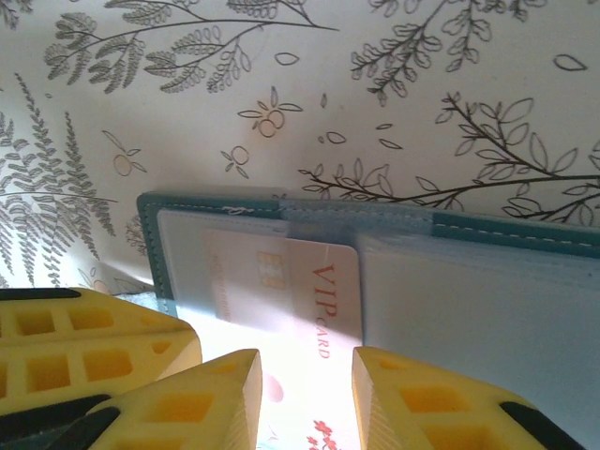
Operator: Quick one: point (326,240) nearer the lens than point (448,388)?
Robot: no
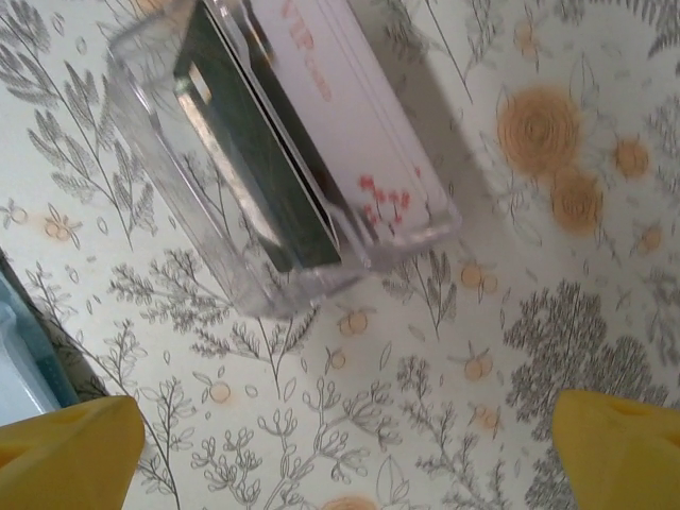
Operator: Quick one: the tray at (191,202) nearer the lens than the dark card at (255,170)?
Robot: no
